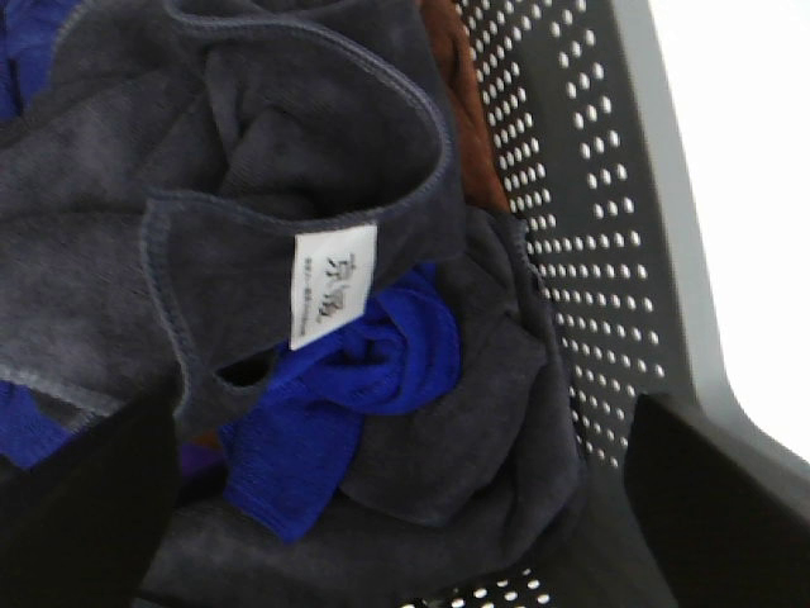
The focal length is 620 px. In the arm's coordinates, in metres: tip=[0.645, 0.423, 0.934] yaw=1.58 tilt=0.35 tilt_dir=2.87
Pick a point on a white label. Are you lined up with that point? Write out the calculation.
White label: pixel (333, 281)
Spot straight below the gripper: (362, 344)
Gap right in the picture ≈ -0.013 m
Gap up in the picture ≈ 0.028 m
Picture right, in the arm's axes = (cos(yaw), sin(yaw)) = (cos(1.58), sin(1.58)) = (-0.009, 1.000)
Picture up, in the arm's axes = (-sin(yaw), cos(yaw)) = (-1.000, -0.009)
Move = gap right × picture right + gap up × picture up = -0.013 × (-0.009, 1.000) + 0.028 × (-1.000, -0.009) = (-0.028, -0.013) m
Target = tip + move = (0.645, 0.423) + (-0.028, -0.013) = (0.617, 0.410) m
Distance to move = √((-0.028)² + (-0.013)²) = 0.031 m
Lined up (within 0.02 m)? 0.031 ≥ 0.02, so no
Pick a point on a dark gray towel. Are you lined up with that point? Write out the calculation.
Dark gray towel: pixel (252, 138)
Spot straight below the gripper: (362, 344)
Gap right in the picture ≈ -0.039 m
Gap up in the picture ≈ 0.074 m
Picture right, in the arm's axes = (cos(yaw), sin(yaw)) = (cos(1.58), sin(1.58)) = (-0.009, 1.000)
Picture up, in the arm's axes = (-sin(yaw), cos(yaw)) = (-1.000, -0.009)
Move = gap right × picture right + gap up × picture up = -0.039 × (-0.009, 1.000) + 0.074 × (-1.000, -0.009) = (-0.074, -0.040) m
Target = tip + move = (0.645, 0.423) + (-0.074, -0.040) = (0.571, 0.383) m
Distance to move = √((-0.074)² + (-0.040)²) = 0.084 m
Lined up (within 0.02 m)? 0.084 ≥ 0.02, so no
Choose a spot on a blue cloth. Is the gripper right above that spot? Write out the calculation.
Blue cloth: pixel (341, 393)
Spot straight below the gripper: (362, 344)
Gap right in the picture ≈ -0.008 m
Gap up in the picture ≈ -0.020 m
Picture right, in the arm's axes = (cos(yaw), sin(yaw)) = (cos(1.58), sin(1.58)) = (-0.009, 1.000)
Picture up, in the arm's axes = (-sin(yaw), cos(yaw)) = (-1.000, -0.009)
Move = gap right × picture right + gap up × picture up = -0.008 × (-0.009, 1.000) + (-0.020) × (-1.000, -0.009) = (0.020, -0.008) m
Target = tip + move = (0.645, 0.423) + (0.020, -0.008) = (0.665, 0.415) m
Distance to move = √(0.020² + (-0.008)²) = 0.022 m
Lined up (within 0.02 m)? 0.022 ≥ 0.02, so no
